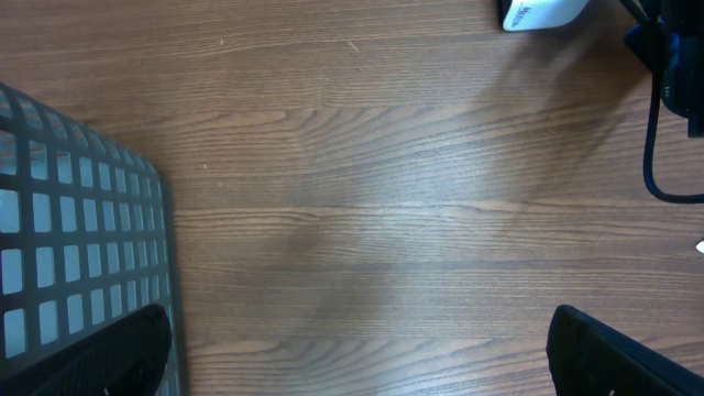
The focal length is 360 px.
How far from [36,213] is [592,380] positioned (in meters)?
0.30

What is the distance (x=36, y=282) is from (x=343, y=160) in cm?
30.9

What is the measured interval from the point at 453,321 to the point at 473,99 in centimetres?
27.2

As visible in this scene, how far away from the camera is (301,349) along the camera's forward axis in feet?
1.42

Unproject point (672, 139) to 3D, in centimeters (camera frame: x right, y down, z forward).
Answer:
(38.5, -7.2, 42.6)

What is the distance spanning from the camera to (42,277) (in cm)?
22.7

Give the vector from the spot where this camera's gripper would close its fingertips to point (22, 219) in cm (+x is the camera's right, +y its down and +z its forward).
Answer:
(-20.3, -2.1, 12.3)

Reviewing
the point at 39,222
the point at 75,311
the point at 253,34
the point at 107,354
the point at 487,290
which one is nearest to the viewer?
the point at 107,354

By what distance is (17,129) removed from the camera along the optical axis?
224 millimetres

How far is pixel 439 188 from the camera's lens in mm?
437

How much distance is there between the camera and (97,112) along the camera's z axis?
1.542 feet

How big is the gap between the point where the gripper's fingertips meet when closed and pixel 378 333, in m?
0.36

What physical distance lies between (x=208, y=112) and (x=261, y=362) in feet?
1.05

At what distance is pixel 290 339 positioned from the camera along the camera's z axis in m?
0.43

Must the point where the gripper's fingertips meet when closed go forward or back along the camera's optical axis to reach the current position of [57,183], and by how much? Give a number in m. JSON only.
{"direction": "forward", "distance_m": 0.156}

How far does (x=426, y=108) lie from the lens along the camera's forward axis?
44.5 cm

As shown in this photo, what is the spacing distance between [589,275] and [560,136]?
16.9cm

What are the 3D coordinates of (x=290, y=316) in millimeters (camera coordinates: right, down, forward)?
(-75, 143, 435)

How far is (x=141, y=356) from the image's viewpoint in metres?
0.08

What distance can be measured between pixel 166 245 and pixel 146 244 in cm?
5.0

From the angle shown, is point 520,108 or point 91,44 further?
point 91,44

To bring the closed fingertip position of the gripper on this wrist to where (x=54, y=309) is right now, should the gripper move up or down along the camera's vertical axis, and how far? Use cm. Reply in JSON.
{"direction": "down", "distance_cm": 3.9}

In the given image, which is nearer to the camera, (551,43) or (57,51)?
(551,43)

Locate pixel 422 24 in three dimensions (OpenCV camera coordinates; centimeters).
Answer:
(9.0, -22.3, 45.4)

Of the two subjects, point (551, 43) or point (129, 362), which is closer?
point (129, 362)

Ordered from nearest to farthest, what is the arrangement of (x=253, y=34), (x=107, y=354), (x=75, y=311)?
(x=107, y=354) → (x=75, y=311) → (x=253, y=34)

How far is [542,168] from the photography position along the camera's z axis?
1.416 ft
